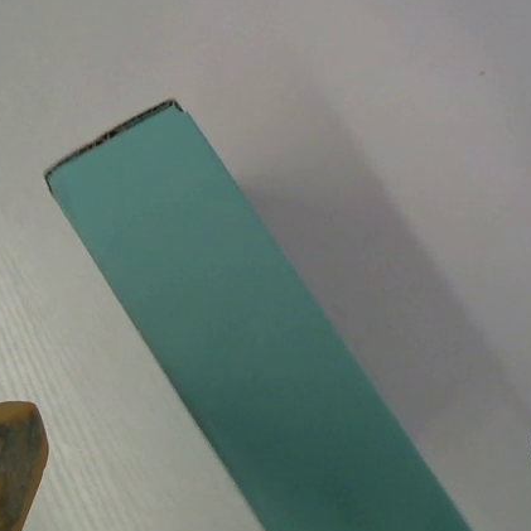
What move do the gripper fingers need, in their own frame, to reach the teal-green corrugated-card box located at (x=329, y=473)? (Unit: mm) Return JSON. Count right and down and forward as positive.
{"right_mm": 9, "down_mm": 26, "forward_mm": 12}
